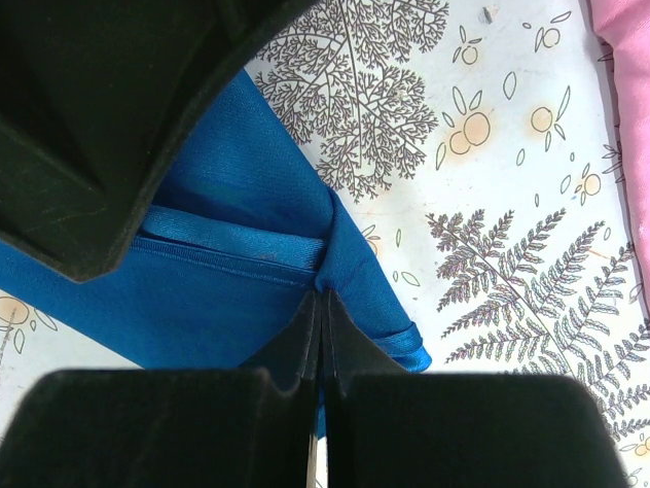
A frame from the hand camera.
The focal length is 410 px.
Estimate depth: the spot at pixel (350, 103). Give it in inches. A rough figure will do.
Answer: About 5 in
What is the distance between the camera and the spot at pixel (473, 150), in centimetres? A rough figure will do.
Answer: About 15 cm
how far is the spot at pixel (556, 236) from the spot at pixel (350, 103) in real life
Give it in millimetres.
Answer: About 96 mm
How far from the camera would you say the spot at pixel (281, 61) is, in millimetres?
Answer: About 132 mm
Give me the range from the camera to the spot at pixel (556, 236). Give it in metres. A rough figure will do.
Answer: About 0.16 m
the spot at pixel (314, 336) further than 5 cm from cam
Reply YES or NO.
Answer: YES
